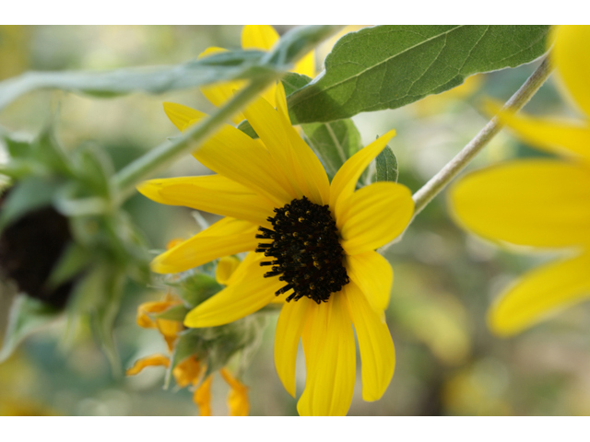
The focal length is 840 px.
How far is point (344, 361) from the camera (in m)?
0.181
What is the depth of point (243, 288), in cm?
18.9
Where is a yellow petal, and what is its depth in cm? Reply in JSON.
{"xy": [209, 196], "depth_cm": 18.5}
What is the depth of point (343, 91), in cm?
18.4
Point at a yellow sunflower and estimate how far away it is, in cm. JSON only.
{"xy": [293, 250], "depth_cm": 19.1}
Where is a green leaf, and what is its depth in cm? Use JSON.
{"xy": [408, 65], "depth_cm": 18.6}
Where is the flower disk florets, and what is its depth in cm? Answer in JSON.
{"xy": [304, 250], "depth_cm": 19.1}
